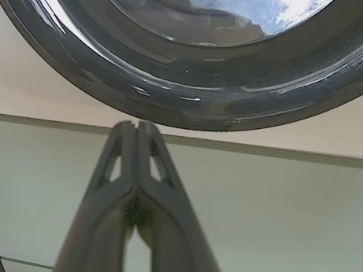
What's the camera depth reading for pixel (79, 13)?
a: 0.218 m
b: 0.069 m
c: 0.123 m
d: 0.386 m
=> d
Which of pixel (319, 39) or pixel (243, 137) is the shorter distance from the camera?
a: pixel (243, 137)
b: pixel (319, 39)
=> b
What's the depth to pixel (152, 87)?
a: 0.750 m
b: 0.431 m
=> b
Is the distance from the camera to pixel (189, 121) smaller than the distance from the camera to pixel (333, 1)?
a: Yes
b: No
=> b
How far off is pixel (319, 39) from pixel (152, 87)?
a: 0.180 m
b: 0.083 m
=> a
Tell me the distance from the viewpoint to pixel (316, 172).
a: 0.538 m
b: 0.349 m
c: 0.227 m
d: 0.830 m
=> a
How far apart, point to point, are pixel (316, 172) and pixel (243, 137)?
a: 0.486 m
b: 0.111 m
c: 0.053 m
d: 0.232 m
=> b
Based on this photo, what's the distance between pixel (333, 1) and pixel (189, 121)?
a: 0.325 m
b: 0.193 m
c: 0.915 m
d: 0.545 m
=> b
